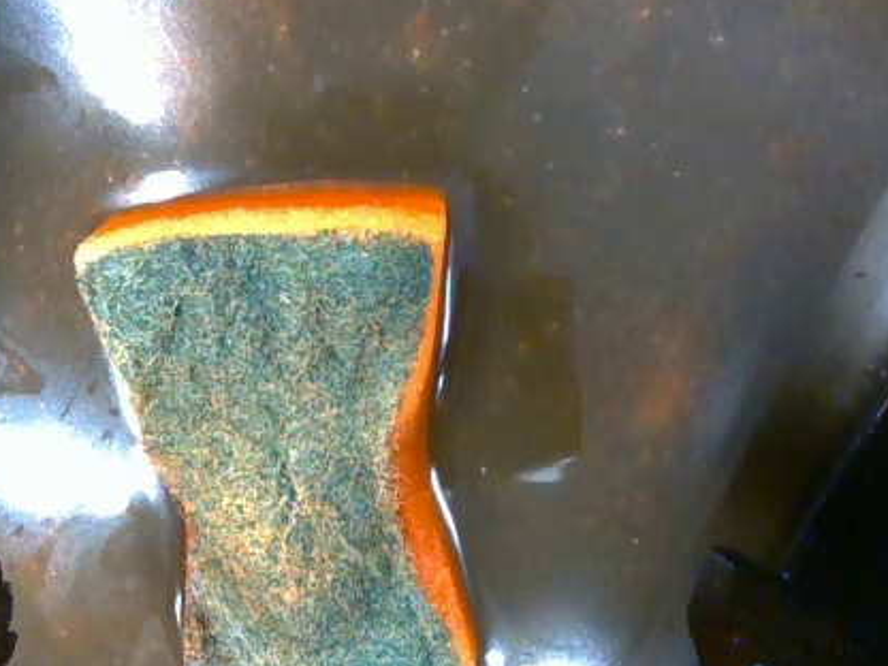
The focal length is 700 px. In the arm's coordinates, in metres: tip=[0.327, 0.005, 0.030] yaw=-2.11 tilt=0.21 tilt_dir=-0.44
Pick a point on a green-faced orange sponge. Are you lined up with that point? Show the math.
Green-faced orange sponge: at (265, 289)
Spot straight below the gripper: (350, 537)
Error right in the image ≈ -0.012 m
Error up in the image ≈ 0.038 m
Image right, in the arm's axes = (cos(yaw), sin(yaw)) = (cos(-2.11), sin(-2.11)) = (-0.513, -0.858)
Image up, in the arm's axes = (-sin(yaw), cos(yaw)) = (0.858, -0.513)
Move = error right · image right + error up · image up = -0.012 · (-0.513, -0.858) + 0.038 · (0.858, -0.513) = (0.039, -0.009) m
Target = tip + move = (0.327, 0.005) + (0.039, -0.009) = (0.366, -0.004) m
Length of the move = √(0.039² + (-0.009)²) = 0.040 m
Lined up (within 0.02 m)? 0.040 ≥ 0.02, so no
